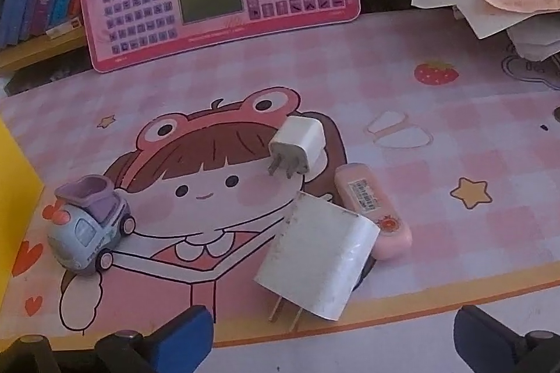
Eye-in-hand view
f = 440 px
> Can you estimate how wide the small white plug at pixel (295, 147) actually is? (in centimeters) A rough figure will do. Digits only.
4
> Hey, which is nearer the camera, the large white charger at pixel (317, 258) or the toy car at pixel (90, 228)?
large white charger
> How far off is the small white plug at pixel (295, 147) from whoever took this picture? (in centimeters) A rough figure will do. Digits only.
27
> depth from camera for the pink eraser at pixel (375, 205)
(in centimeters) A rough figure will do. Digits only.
24
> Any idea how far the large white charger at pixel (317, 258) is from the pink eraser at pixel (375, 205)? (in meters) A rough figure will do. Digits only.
0.05
